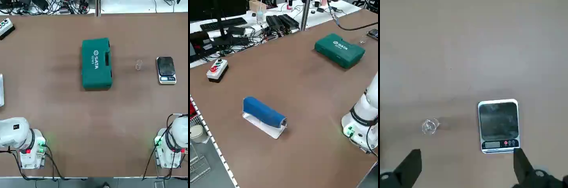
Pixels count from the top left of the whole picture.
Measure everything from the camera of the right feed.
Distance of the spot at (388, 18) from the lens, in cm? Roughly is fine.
That's 57 cm.
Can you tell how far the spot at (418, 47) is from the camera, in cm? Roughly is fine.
58 cm.
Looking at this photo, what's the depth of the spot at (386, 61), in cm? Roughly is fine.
Its depth is about 59 cm.
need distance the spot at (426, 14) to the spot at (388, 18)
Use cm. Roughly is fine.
About 14 cm apart.
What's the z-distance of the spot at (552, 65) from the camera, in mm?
Its depth is about 573 mm.
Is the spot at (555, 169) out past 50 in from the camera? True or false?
False
